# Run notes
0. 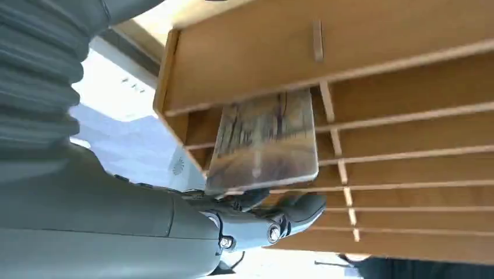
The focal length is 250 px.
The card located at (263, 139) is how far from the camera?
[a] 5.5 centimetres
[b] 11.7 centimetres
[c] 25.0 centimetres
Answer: b
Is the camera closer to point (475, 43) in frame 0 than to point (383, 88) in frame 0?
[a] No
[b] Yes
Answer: b
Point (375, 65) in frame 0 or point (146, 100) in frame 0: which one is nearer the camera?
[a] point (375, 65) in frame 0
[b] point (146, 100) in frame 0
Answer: a
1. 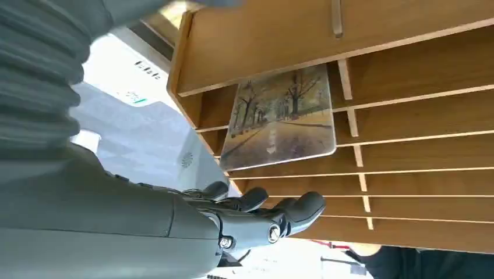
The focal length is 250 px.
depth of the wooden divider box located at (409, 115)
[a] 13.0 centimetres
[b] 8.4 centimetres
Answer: a
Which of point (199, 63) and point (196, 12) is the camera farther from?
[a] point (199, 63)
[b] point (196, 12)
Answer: b
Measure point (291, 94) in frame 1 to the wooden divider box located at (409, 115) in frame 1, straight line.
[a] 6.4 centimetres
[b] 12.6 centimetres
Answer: a
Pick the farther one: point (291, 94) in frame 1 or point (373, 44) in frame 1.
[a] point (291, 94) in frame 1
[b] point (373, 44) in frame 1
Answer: a
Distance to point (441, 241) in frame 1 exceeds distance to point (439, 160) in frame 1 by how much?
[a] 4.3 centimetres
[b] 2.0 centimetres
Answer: a
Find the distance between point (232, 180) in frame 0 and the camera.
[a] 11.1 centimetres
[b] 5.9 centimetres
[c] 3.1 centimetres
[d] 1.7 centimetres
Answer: a
